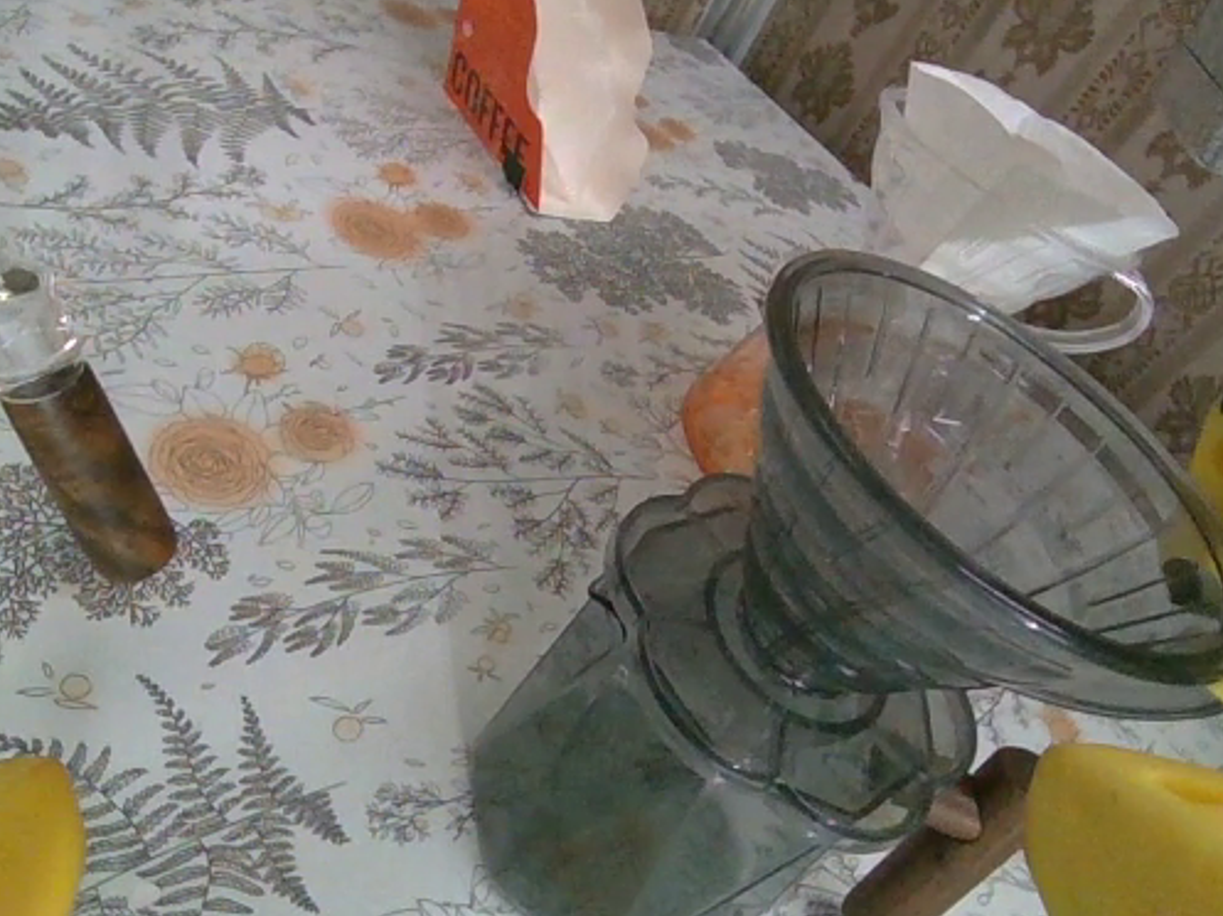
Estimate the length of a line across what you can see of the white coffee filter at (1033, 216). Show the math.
Real size ~ 9.0 cm
Edge pixels: (879, 137), (1129, 265)
Size in the image = sqrt((1129 - 879)**2 + (265 - 137)**2) = 281 px
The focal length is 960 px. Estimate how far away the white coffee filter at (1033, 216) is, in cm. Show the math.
Distance = focal length * real size / size in the image = 960 * 9.0 / 281 = 30.7 cm
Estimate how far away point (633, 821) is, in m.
0.22
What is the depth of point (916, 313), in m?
0.21
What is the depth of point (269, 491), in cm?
32.1
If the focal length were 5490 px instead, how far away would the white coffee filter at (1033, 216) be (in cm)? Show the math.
Distance = focal length * real size / size in the image = 5490 * 9.0 / 281 = 175.8 cm
